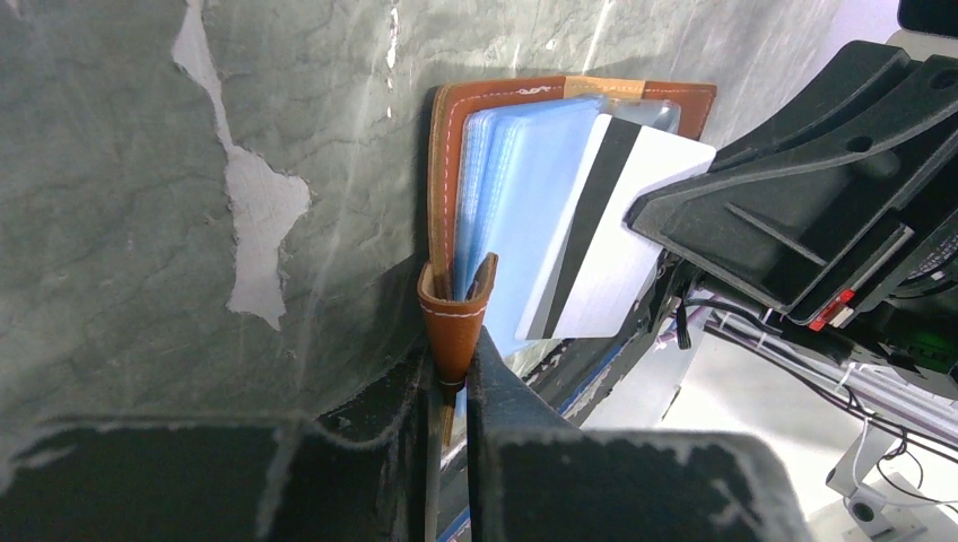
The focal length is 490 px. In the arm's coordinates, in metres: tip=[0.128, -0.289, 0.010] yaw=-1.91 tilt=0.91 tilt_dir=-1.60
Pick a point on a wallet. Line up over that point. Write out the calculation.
Wallet: pixel (453, 316)
Spot straight below the gripper: (441, 321)
Error right in the image ~ -0.020 m, after correcting for the viewing angle (in raw pixels, the point is right of the landing spot)
Error up in the image ~ 0.029 m
Image right, in the arm's axes = (cos(yaw), sin(yaw)) = (cos(-1.91), sin(-1.91)) = (-0.333, -0.943)
Image up, in the arm's axes = (-sin(yaw), cos(yaw)) = (0.943, -0.333)
Move = error right * image right + error up * image up = -0.020 * (-0.333, -0.943) + 0.029 * (0.943, -0.333) = (0.034, 0.009) m
Target = tip + move = (0.128, -0.289) + (0.034, 0.009) = (0.162, -0.280) m
Length of the move = sqrt(0.034**2 + 0.009**2) = 0.035 m
Lined up to begin with (within 0.02 m)? 0.035 >= 0.02, so no
